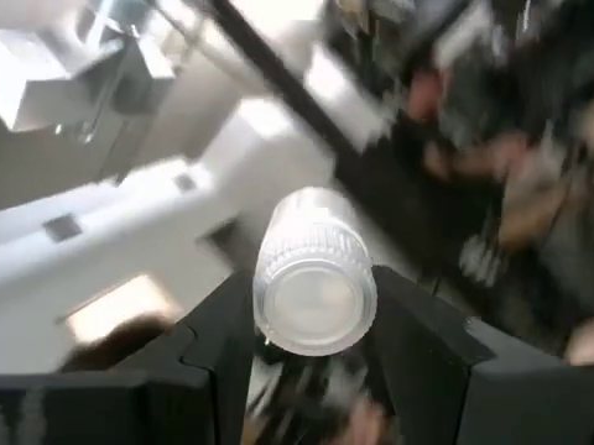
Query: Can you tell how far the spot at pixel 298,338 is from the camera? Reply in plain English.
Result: 106 mm, roughly.
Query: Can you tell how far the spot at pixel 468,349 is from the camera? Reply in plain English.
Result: 66 mm, roughly.
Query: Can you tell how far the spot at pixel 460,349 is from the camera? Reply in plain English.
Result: 66 mm, roughly.
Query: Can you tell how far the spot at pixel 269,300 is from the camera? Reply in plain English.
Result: 101 mm, roughly.
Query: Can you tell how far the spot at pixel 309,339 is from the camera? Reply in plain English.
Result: 106 mm, roughly.
